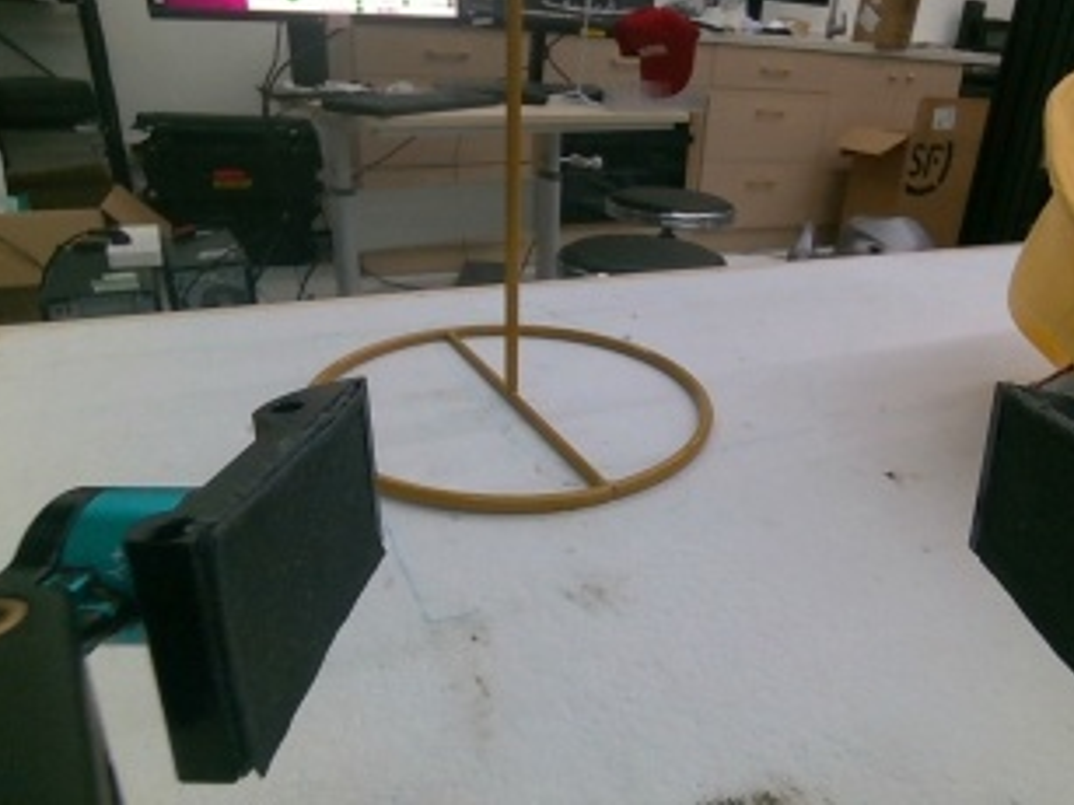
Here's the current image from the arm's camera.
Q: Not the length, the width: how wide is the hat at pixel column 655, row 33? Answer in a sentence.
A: Edge to edge, the hat at pixel column 655, row 33 spans 0.14 m.
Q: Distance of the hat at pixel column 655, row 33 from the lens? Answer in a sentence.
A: The hat at pixel column 655, row 33 lies at roughly 1.72 m from the camera.
